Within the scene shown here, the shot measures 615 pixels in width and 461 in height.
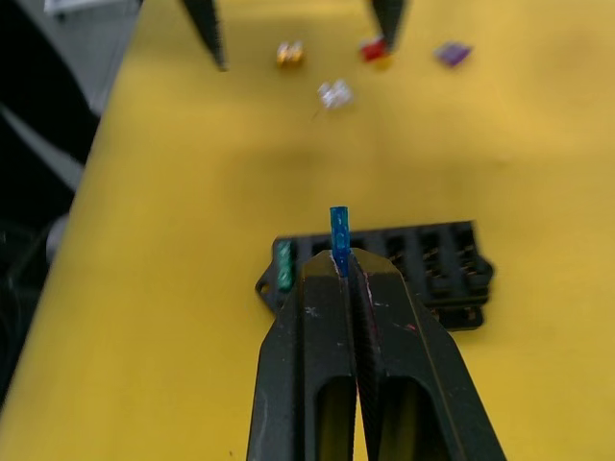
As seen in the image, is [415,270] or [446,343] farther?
[415,270]

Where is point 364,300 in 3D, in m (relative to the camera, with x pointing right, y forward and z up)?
(0.011, 0.072, -0.013)

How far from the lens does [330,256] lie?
0.090 m

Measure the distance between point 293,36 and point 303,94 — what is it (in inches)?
2.27

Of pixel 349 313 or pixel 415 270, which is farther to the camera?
pixel 415 270

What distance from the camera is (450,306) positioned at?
155mm

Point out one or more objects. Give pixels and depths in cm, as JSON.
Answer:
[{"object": "blue fuse", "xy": [338, 234], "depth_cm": 9.4}]

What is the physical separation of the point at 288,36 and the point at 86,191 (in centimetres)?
17.4

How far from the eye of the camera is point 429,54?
25.4 centimetres

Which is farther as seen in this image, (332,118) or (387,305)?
(332,118)

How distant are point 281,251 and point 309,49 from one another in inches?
6.44

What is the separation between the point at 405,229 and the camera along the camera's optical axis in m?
0.168

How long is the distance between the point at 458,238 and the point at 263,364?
0.128 m

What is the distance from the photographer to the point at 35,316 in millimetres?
194

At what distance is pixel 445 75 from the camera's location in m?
0.244

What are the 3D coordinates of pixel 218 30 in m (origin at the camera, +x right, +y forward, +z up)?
(-0.035, 0.149, 0.081)

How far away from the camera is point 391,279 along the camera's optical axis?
0.075 m

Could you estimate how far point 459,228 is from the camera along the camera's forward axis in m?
0.164
